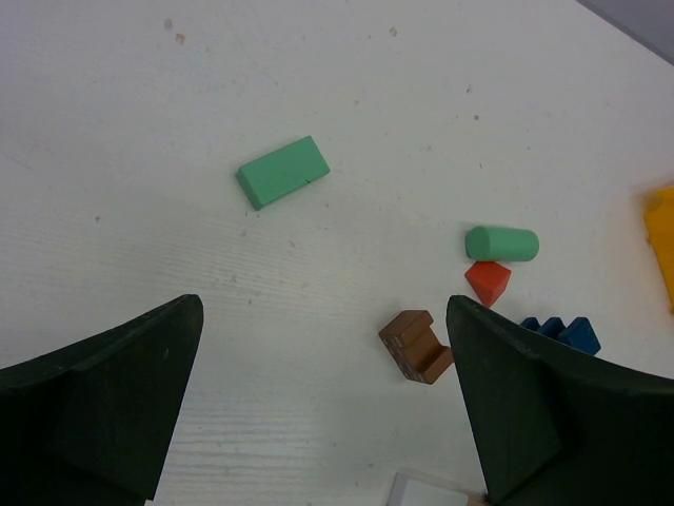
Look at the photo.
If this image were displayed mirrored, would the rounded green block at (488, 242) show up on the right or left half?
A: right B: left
B
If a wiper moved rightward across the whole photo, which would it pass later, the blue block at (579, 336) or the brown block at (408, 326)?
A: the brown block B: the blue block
B
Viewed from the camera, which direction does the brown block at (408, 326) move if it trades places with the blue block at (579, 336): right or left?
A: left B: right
B
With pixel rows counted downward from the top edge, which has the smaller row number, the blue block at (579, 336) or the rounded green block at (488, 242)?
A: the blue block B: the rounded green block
B
